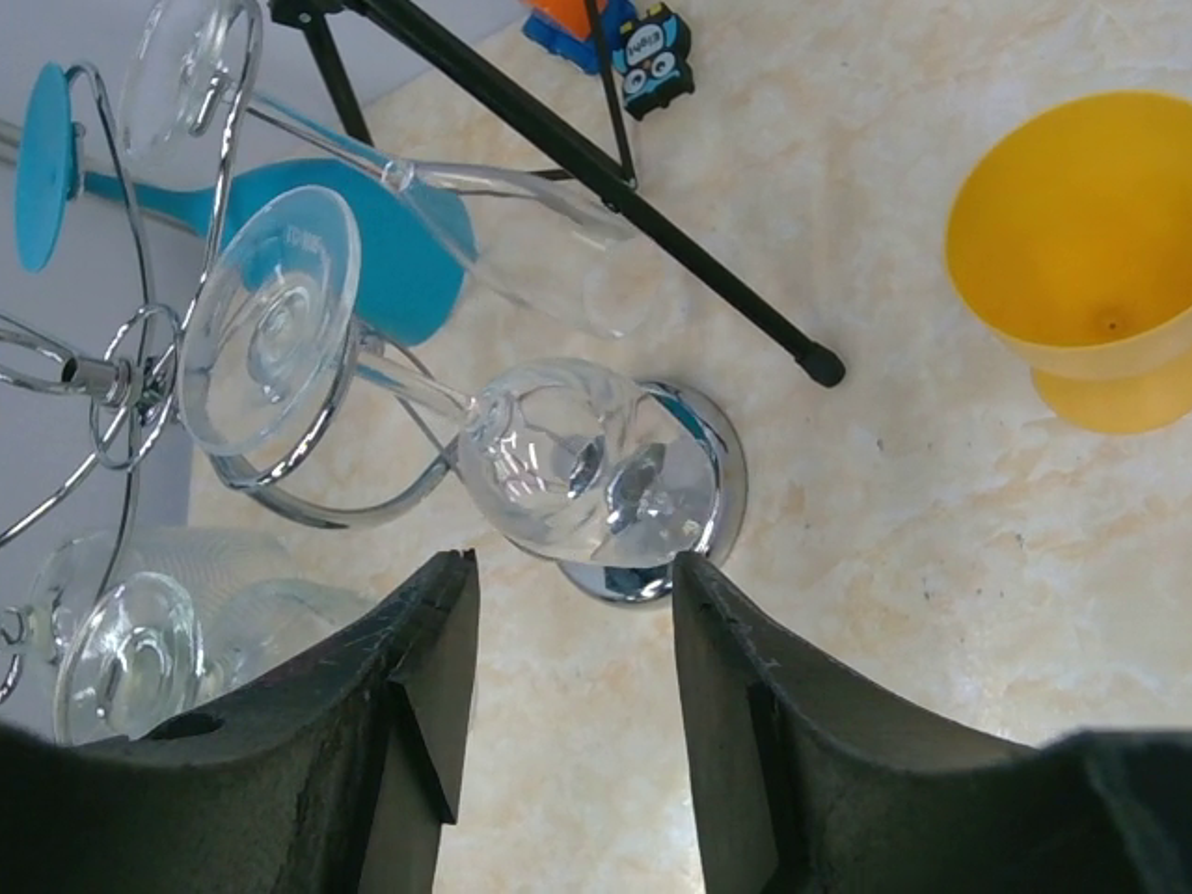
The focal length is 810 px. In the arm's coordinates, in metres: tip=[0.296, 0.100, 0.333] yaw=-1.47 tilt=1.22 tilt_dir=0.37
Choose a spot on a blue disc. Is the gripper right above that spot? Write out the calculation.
Blue disc: pixel (45, 162)
Going straight down, the gripper lands at: (960, 626)
Offset right in the picture ~ -0.213 m
Offset up in the picture ~ 0.155 m
Picture right, in the arm's axes = (cos(yaw), sin(yaw)) = (cos(-1.47), sin(-1.47)) = (0.101, -0.995)
Picture up, in the arm's axes = (-sin(yaw), cos(yaw)) = (0.995, 0.101)
Move = offset right * picture right + offset up * picture up = -0.213 * (0.101, -0.995) + 0.155 * (0.995, 0.101) = (0.133, 0.228) m
Target = tip + move = (0.296, 0.100) + (0.133, 0.228) = (0.429, 0.328) m
Length of the move = sqrt(0.133**2 + 0.228**2) = 0.264 m
Lined up (within 0.02 m)? 0.264 >= 0.02, so no
